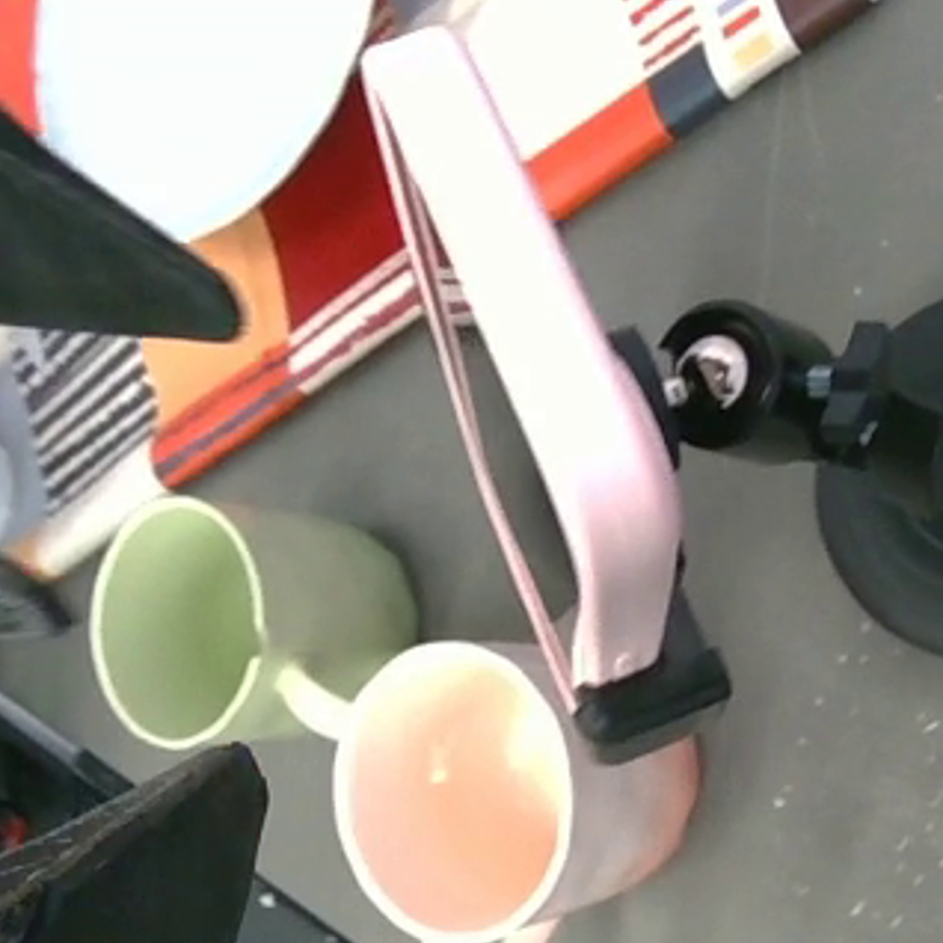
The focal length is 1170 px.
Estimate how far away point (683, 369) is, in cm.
22.6
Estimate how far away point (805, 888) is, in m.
0.376
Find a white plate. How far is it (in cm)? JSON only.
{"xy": [203, 22], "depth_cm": 51.0}
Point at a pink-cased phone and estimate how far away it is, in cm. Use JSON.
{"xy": [472, 212], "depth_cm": 12.8}
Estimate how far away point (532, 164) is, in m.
0.425
